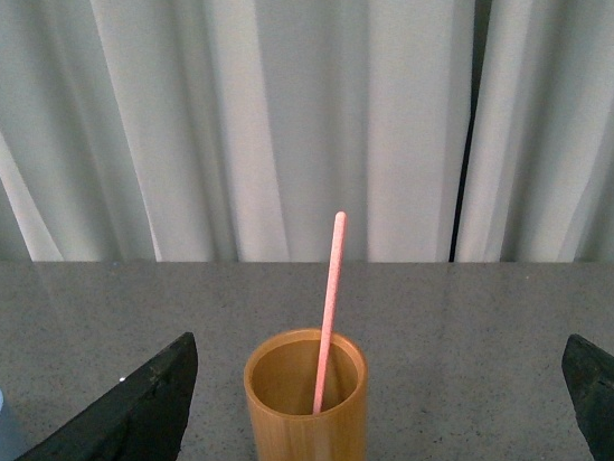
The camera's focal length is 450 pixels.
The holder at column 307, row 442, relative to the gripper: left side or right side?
left

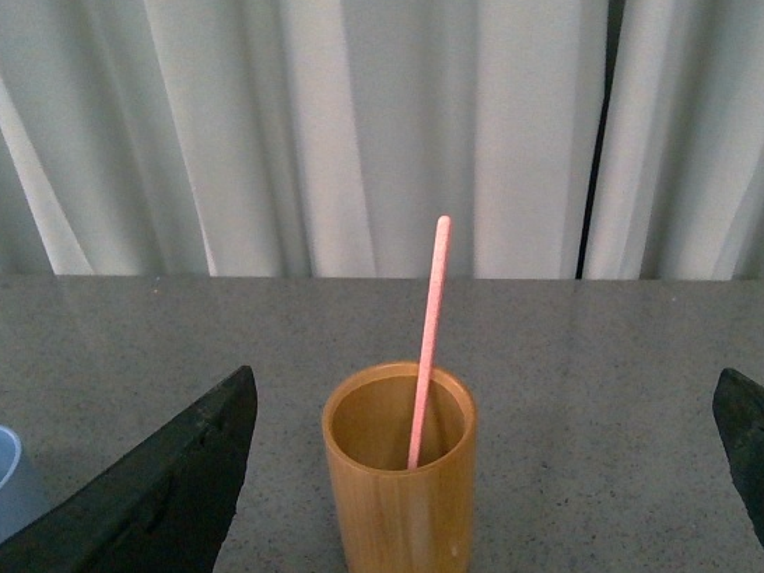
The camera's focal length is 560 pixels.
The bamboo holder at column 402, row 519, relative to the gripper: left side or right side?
left

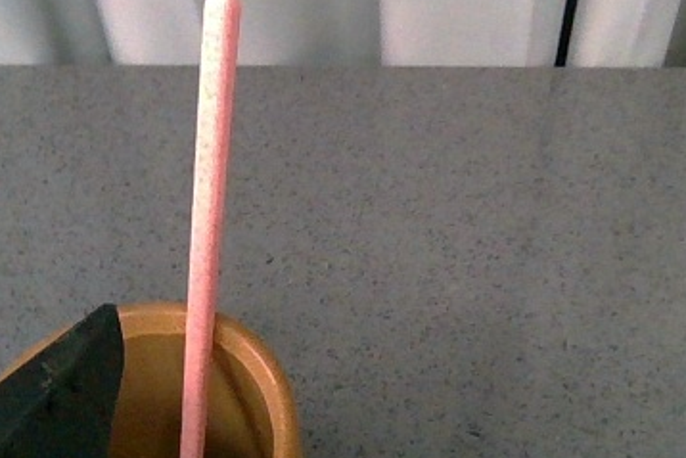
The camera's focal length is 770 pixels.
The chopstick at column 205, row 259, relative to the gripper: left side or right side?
left

